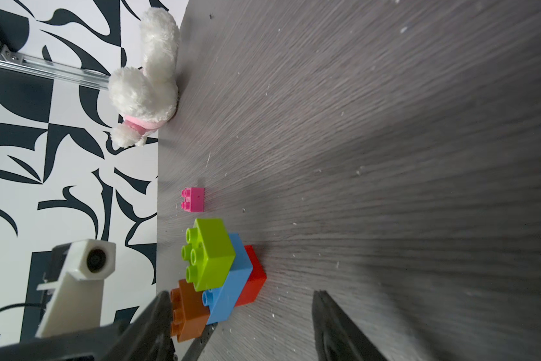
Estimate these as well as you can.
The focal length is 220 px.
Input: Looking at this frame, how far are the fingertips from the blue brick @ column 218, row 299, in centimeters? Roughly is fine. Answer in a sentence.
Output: The blue brick @ column 218, row 299 sits 7 cm from the gripper's fingertips.
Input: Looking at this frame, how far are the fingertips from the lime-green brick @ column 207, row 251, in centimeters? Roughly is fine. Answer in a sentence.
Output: The lime-green brick @ column 207, row 251 sits 4 cm from the gripper's fingertips.
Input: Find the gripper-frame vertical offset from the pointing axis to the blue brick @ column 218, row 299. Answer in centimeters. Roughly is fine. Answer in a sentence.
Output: The up/down offset of the blue brick @ column 218, row 299 from the tool axis, in the tool frame, is 5 cm down.
